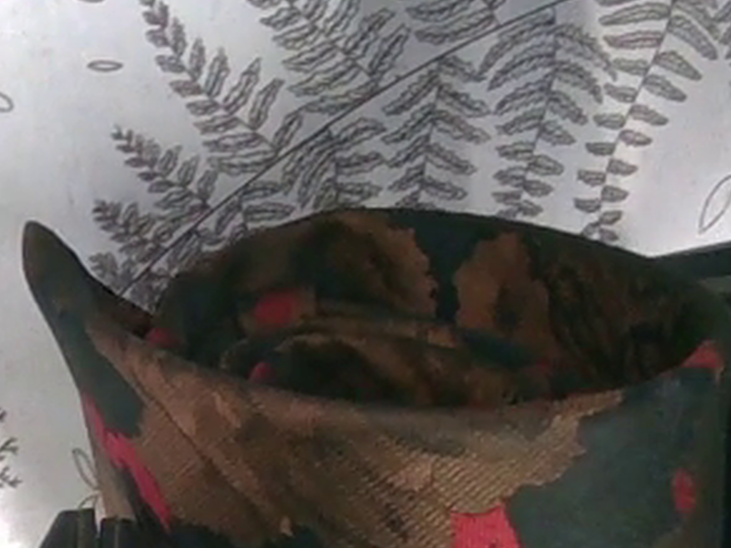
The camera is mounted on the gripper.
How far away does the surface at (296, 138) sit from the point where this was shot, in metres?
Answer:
0.186 m
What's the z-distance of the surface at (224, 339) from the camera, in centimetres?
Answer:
13.6 cm
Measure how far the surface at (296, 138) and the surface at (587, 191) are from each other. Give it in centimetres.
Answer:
6.1 cm
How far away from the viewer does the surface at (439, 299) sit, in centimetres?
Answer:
14.4 cm
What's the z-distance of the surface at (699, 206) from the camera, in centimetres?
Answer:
23.2 cm
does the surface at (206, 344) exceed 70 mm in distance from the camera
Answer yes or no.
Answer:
yes
